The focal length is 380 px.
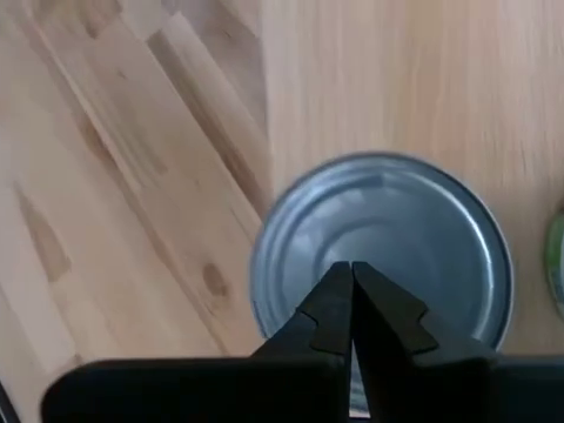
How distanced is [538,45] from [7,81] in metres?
0.491

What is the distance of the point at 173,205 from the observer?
352mm

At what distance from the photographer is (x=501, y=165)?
27.1cm

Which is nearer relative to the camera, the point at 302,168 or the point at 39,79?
the point at 302,168

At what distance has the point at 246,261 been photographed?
330 mm

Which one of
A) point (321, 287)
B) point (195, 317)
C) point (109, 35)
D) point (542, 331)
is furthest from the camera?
point (109, 35)

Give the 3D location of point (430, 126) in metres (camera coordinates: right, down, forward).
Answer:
(0.116, -0.066, 0.287)

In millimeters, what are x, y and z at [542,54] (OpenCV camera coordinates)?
(192, -117, 264)

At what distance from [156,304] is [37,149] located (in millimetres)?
200

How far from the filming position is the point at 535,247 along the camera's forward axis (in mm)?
262

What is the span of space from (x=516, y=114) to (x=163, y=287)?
32.4 centimetres

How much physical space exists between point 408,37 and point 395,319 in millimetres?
286

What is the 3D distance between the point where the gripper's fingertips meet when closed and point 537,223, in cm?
22.7

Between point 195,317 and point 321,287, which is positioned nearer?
point 321,287

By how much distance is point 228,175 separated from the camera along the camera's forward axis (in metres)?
0.337

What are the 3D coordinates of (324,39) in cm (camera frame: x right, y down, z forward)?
(3.6, -14.3, 31.5)

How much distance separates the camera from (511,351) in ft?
0.866

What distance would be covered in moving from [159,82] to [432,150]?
250mm

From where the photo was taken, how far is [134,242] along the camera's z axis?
363 mm

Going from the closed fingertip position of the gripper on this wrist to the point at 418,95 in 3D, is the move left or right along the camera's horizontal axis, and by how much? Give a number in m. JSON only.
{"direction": "right", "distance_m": 0.086}

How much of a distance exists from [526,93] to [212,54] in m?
0.261

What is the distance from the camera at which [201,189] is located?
13.54 inches

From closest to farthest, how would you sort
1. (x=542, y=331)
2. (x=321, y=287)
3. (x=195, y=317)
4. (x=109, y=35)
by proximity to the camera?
(x=321, y=287), (x=542, y=331), (x=195, y=317), (x=109, y=35)

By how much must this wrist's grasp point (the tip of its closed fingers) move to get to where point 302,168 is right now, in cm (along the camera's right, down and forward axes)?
(-0.3, -5.5, 20.9)

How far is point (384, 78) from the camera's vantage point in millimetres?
299

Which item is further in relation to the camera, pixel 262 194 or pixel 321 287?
pixel 262 194

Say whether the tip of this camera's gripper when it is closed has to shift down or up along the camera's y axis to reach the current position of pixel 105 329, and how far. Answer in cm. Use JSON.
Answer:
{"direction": "down", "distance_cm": 9.1}
